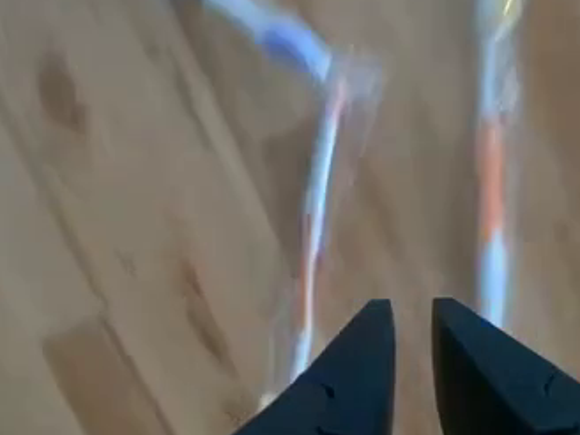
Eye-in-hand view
I want to know how far the surface at <191, 138> is from the camera. I need it in cm. Roughly is fine.
Answer:
Maybe 27 cm.
What's the spatial distance between the surface at <246, 121> and the surface at <83, 236> in cm? Roughly is fine.
Answer:
Close to 10 cm.
Answer this for the image: the surface at <246, 121> closer to the camera than the surface at <473, 319>?
Answer:
No
I need to know: is the surface at <83, 236> over 70 cm from the camera?
Answer:
No
Depth of the surface at <129, 172> from the viewer in cm? Roughly is fine.
Answer:
About 28 cm from the camera.
50 cm: is the surface at <209, 207> farther than that from the camera?
Answer:
No
distance from camera to the surface at <421, 160> in cm? Roughly is fine.
Answer:
25 cm or so.
